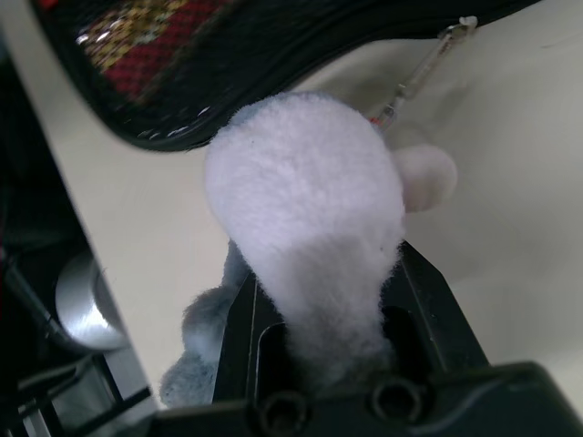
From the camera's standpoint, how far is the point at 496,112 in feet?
0.44

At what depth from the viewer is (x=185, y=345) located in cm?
8.4

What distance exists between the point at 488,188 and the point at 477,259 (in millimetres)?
27

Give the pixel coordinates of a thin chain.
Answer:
[421, 76]

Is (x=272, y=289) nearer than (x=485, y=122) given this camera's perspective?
Yes

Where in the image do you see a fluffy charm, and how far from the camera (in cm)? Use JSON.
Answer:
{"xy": [309, 228], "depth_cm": 5.6}

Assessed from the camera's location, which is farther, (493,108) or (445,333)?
(493,108)

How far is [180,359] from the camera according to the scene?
0.08m

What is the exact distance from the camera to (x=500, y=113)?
0.14m

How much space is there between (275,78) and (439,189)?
6.4 centimetres

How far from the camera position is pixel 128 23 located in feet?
0.42

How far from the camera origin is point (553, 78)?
134 millimetres

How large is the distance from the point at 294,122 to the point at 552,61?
13.3 centimetres

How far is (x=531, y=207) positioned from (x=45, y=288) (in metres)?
0.32

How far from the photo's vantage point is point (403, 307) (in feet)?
0.21

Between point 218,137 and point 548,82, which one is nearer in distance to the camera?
point 218,137

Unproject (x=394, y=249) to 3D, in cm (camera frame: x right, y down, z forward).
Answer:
(1.8, 0.5, 6.0)

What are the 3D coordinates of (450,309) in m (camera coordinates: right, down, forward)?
(0.029, 0.016, 0.063)

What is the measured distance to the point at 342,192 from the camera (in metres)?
0.06
